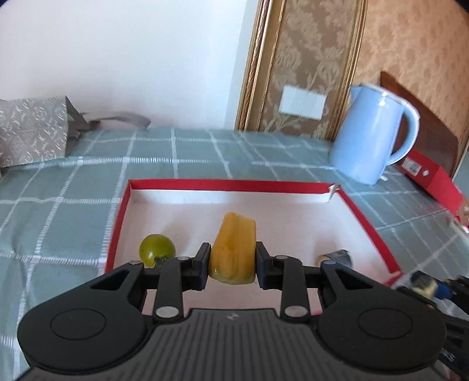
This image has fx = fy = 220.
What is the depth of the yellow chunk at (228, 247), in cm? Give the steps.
True size ≈ 2.6 cm
Opposite edges: (212, 247), (255, 248)
Apparent size = √((255 - 212)² + (248 - 247)²) = 43 px
Depth = focal length · true size / apparent size = 220 · 2.6 / 43 = 13.3 cm
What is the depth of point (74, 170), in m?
0.30
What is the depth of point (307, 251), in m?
0.25
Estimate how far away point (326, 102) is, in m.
0.67
